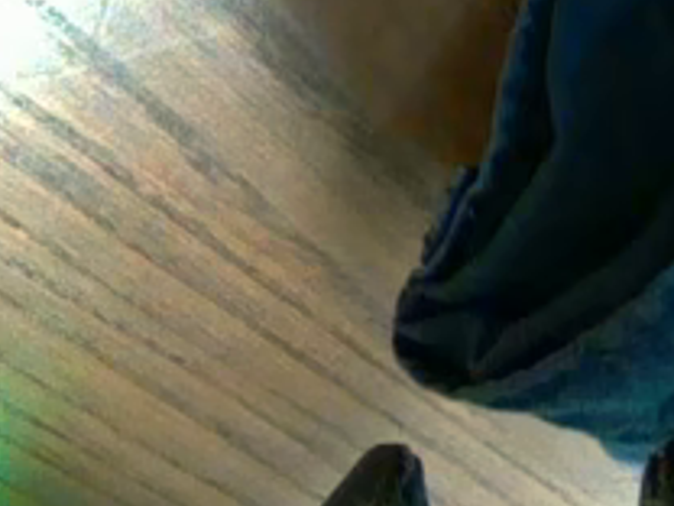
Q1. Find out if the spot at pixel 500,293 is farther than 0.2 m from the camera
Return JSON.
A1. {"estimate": false}

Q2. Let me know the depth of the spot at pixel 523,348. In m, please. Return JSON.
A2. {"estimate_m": 0.10}

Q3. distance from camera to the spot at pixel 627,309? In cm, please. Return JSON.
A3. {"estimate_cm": 9}

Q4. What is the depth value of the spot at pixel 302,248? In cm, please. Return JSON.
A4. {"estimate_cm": 12}

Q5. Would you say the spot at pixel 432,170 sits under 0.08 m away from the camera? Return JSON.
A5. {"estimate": false}

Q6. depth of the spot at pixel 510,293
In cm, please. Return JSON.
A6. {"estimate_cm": 10}

